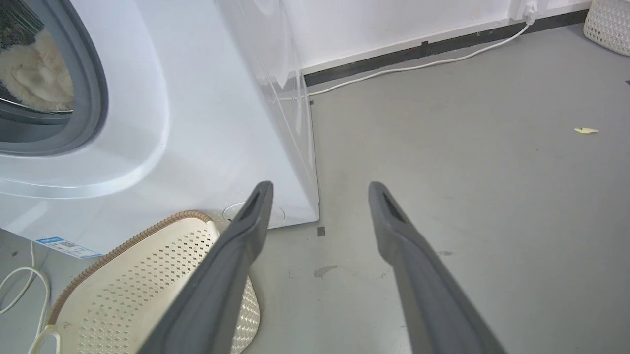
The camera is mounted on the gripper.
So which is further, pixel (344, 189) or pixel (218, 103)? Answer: pixel (344, 189)
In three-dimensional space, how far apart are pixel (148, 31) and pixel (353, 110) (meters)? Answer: 0.574 m
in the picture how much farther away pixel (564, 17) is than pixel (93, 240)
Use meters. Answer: 0.216 m
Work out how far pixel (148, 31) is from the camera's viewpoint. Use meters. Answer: 0.197 m
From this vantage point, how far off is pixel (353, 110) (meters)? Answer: 0.706 m
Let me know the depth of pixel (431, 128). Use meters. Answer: 0.597 m
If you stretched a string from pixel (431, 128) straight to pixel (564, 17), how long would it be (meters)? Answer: 0.636 m
